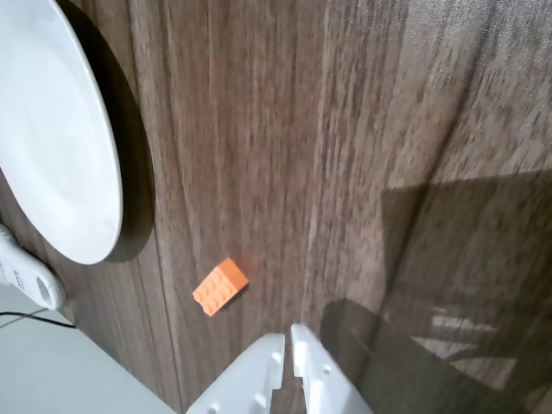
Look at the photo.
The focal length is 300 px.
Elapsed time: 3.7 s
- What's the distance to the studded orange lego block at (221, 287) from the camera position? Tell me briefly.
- 0.141 meters, roughly.
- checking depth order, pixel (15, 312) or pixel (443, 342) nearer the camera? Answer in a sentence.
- The nearer one is pixel (443, 342).
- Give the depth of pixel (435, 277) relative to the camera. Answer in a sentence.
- The camera is 0.097 meters from pixel (435, 277).
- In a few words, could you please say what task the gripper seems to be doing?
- Probably picking up the orange block
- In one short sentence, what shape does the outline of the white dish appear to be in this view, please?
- The white dish's outline looks like an oval.
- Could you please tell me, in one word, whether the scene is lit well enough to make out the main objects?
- Yes
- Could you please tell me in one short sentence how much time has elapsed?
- The elapsed time is 3.7 s.
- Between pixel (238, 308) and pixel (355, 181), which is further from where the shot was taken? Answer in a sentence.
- Pixel (238, 308) is farther.
